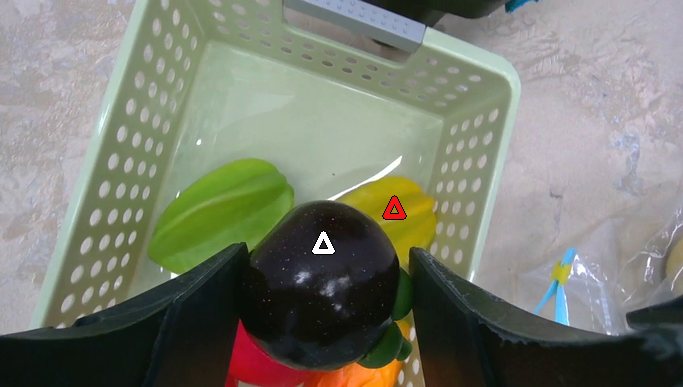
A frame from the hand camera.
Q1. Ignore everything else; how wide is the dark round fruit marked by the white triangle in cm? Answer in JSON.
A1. {"result_cm": 5.6}

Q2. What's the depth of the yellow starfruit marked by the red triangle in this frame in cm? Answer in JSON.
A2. {"result_cm": 21.7}

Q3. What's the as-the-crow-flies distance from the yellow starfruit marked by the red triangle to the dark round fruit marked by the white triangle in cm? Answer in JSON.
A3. {"result_cm": 11.3}

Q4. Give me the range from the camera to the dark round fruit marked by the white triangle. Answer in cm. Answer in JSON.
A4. {"result_cm": 11.1}

